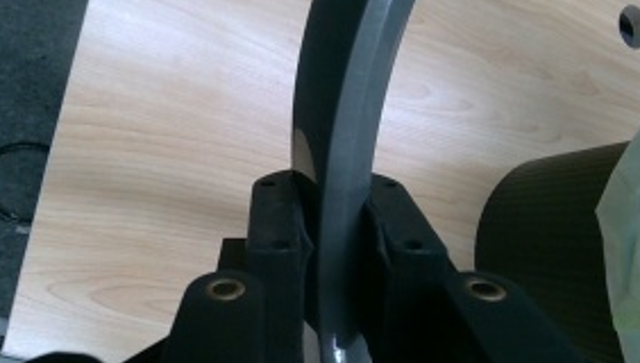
For this photo, is point (x=327, y=187) or the table @ (x=182, y=119) closer to the camera? Answer: Point (x=327, y=187).
What distance separates point (x=418, y=139) from the camera? Answer: 45.7 centimeters.
Which is farther away in this picture, point (x=57, y=246) or point (x=459, y=37)? Answer: Point (x=459, y=37).
Say the depth of point (x=457, y=32). Answer: 48.2 centimeters.
From this vantage point, how far off is point (x=51, y=298)? Answer: 32.1 centimeters.
From this vantage point, how far off is point (x=282, y=332)? Answer: 7.9 centimeters.
For the log: distance between the table @ (x=182, y=119) and point (x=57, y=246)? Answer: 12.7 centimeters.
